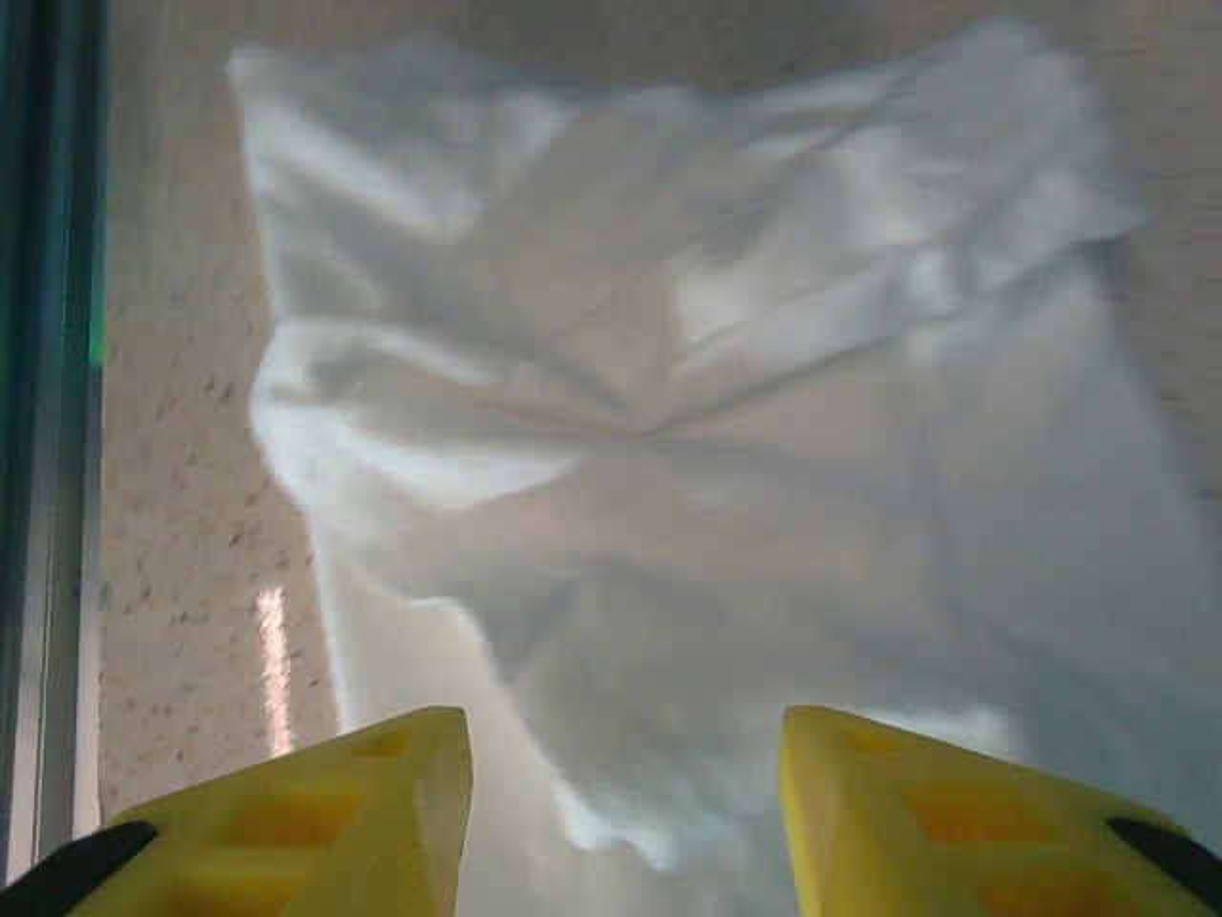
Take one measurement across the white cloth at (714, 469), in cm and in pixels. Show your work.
Real size ≈ 23.6 cm
Endpoints: (292, 495), (1165, 442)
Apparent size = √((1165 − 292)² + (495 − 442)²) = 875 px
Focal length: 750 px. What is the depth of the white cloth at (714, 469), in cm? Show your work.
Distance = focal length × real size ÷ apparent size = 750 × 23.6 ÷ 875 = 20.2 cm
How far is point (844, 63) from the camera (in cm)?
25.7
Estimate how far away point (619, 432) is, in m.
0.20
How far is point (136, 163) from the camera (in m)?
0.24
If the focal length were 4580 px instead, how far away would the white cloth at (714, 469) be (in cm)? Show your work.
Distance = focal length × real size ÷ apparent size = 4580 × 23.6 ÷ 875 = 123.5 cm
